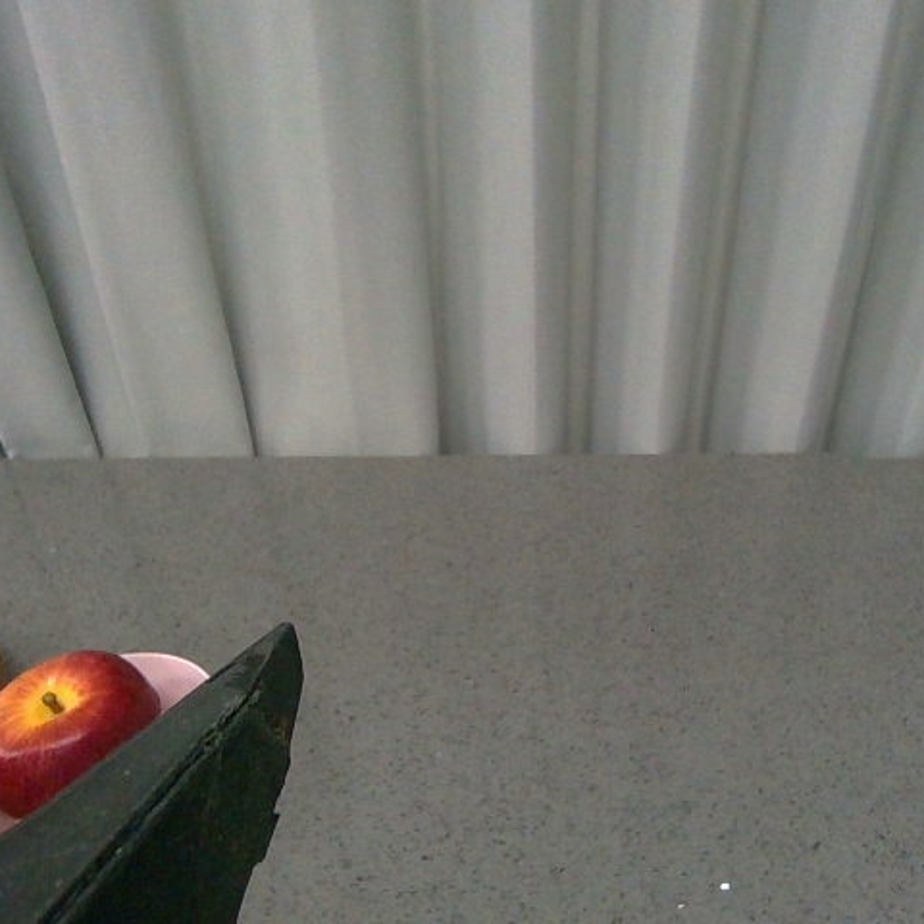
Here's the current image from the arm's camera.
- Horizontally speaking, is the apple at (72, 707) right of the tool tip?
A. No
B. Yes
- A
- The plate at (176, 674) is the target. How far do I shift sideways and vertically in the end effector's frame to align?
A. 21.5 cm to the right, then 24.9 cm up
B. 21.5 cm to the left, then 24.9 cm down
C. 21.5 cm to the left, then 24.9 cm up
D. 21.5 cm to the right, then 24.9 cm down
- B
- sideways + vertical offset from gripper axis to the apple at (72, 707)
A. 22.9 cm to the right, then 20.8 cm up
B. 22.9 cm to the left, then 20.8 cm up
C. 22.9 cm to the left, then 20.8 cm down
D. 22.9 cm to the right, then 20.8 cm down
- C
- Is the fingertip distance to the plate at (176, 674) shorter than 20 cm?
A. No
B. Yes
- A
